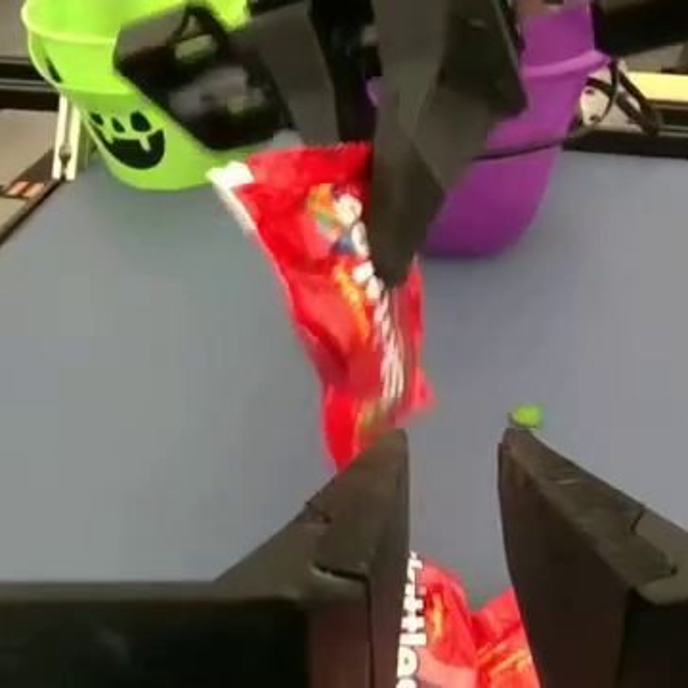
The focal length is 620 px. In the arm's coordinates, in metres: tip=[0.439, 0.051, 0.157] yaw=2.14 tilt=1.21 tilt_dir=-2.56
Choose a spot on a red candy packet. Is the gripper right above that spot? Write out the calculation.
Red candy packet: pixel (295, 193)
Where the gripper would land: below the picture
Gap right in the picture ~ -0.033 m
Gap up in the picture ~ 0.056 m
Picture right, in the arm's axes = (cos(yaw), sin(yaw)) = (cos(2.14), sin(2.14)) = (-0.539, 0.842)
Picture up, in the arm's axes = (-sin(yaw), cos(yaw)) = (-0.842, -0.539)
Move = gap right * picture right + gap up * picture up = -0.033 * (-0.539, 0.842) + 0.056 * (-0.842, -0.539) = (-0.029, -0.058) m
New position = tip + move = (0.439, 0.051) + (-0.029, -0.058) = (0.410, -0.007) m
Length of the move = sqrt((-0.029)**2 + (-0.058)**2) = 0.065 m
Lined up (within 0.02 m)? 0.065 >= 0.02, so no
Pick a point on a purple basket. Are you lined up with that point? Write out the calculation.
Purple basket: pixel (486, 213)
Where the gripper would land: below the picture
Gap right in the picture ~ 0.038 m
Gap up in the picture ~ 0.261 m
Picture right, in the arm's axes = (cos(yaw), sin(yaw)) = (cos(2.14), sin(2.14)) = (-0.539, 0.842)
Picture up, in the arm's axes = (-sin(yaw), cos(yaw)) = (-0.842, -0.539)
Move = gap right * picture right + gap up * picture up = 0.038 * (-0.539, 0.842) + 0.261 * (-0.842, -0.539) = (-0.240, -0.109) m
New position = tip + move = (0.439, 0.051) + (-0.240, -0.109) = (0.199, -0.058) m
Length of the move = sqrt((-0.240)**2 + (-0.109)**2) = 0.264 m
Lined up (within 0.02 m)? 0.264 >= 0.02, so no
